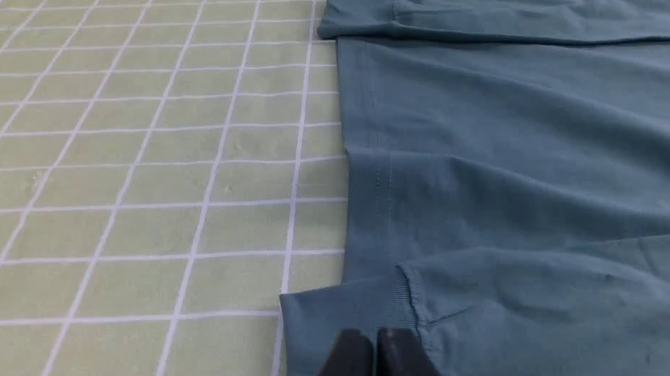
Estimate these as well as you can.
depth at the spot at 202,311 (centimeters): 29.5
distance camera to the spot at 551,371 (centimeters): 25.8
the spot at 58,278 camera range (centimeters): 31.7
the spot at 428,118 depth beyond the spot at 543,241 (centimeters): 9.4
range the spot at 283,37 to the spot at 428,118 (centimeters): 16.1
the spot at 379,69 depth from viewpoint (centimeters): 46.7
